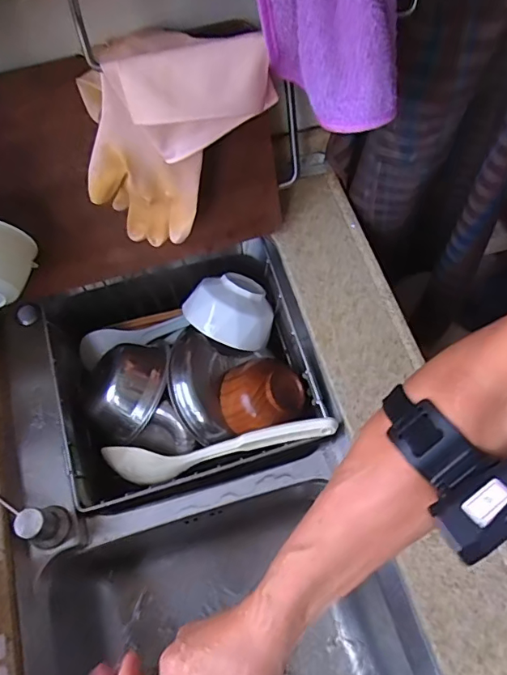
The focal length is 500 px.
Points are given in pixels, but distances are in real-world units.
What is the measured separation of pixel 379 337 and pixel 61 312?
0.433 meters

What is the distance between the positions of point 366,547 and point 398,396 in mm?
101

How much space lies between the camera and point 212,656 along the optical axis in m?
0.337

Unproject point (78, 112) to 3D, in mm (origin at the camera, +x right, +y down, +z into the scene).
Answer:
(-177, -229, 511)

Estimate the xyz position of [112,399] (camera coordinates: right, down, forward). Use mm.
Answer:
(-174, 76, 621)

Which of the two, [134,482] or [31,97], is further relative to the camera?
[134,482]

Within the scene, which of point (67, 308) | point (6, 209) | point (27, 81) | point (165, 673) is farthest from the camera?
point (67, 308)

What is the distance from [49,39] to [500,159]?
0.509 metres

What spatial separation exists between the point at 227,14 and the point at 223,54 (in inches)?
6.11

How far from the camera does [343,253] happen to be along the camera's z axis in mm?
659

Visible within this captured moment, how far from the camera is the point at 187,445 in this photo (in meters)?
0.607

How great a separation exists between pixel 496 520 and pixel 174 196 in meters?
0.409

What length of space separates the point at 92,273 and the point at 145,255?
0.227 ft

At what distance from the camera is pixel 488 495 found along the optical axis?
0.282 meters

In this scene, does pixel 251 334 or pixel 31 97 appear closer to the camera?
pixel 31 97

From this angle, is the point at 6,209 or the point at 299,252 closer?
the point at 6,209

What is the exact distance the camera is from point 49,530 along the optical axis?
523 mm

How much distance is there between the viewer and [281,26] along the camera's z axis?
384 mm

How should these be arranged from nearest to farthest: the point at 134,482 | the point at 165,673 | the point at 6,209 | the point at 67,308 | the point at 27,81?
the point at 165,673 < the point at 27,81 < the point at 6,209 < the point at 134,482 < the point at 67,308

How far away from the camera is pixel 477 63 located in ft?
1.557

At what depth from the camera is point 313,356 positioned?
617 mm

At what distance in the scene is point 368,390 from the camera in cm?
57.6

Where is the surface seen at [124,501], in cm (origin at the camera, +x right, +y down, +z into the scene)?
(-14.5, 18.4, 56.5)
